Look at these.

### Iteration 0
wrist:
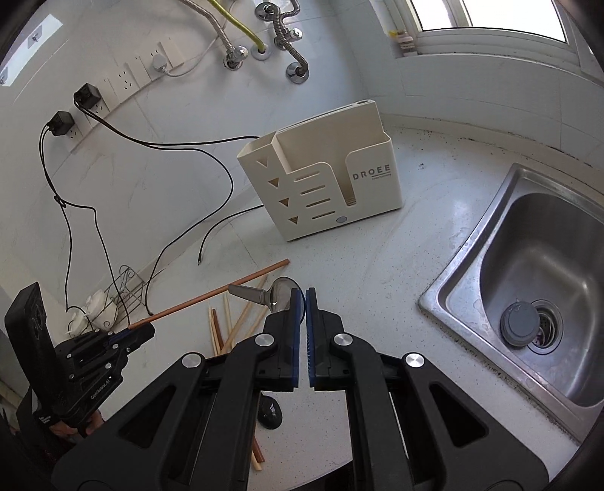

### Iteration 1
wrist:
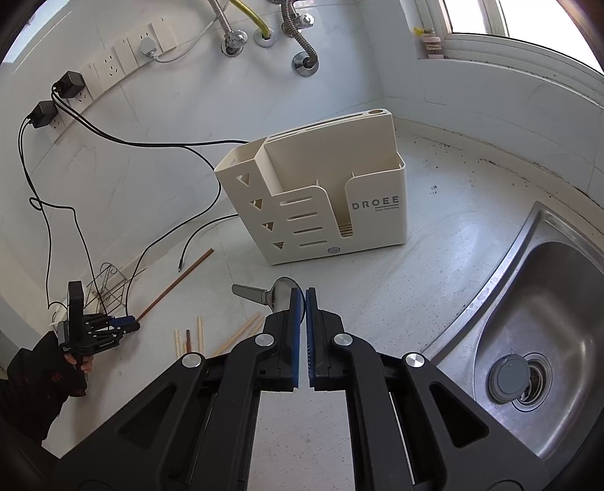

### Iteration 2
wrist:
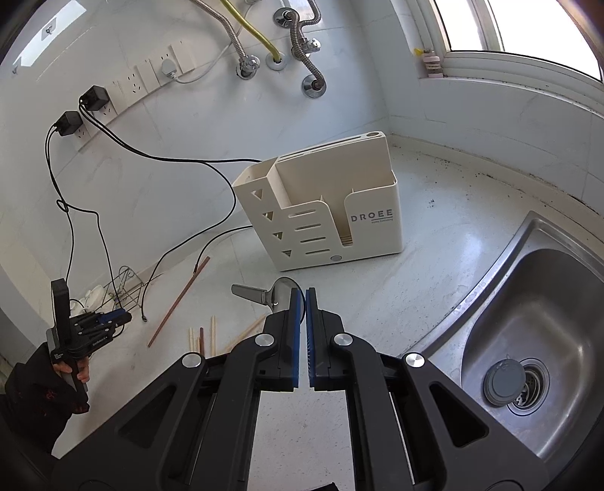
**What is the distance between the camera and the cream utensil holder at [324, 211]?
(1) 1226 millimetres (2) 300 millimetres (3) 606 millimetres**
2

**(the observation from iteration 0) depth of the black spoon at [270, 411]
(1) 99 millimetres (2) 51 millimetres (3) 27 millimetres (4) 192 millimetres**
4

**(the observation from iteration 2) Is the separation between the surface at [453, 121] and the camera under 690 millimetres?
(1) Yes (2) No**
1

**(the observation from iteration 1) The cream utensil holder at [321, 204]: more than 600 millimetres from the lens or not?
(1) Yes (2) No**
2

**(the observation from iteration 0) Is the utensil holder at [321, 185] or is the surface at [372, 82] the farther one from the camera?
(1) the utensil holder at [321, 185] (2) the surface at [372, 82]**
2

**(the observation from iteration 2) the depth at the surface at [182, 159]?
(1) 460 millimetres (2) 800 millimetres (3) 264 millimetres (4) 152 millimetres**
1

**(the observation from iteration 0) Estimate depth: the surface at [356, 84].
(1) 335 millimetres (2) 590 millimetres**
2

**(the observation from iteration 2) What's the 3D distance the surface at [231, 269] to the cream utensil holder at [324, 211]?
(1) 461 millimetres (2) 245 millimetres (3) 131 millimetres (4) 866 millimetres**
2

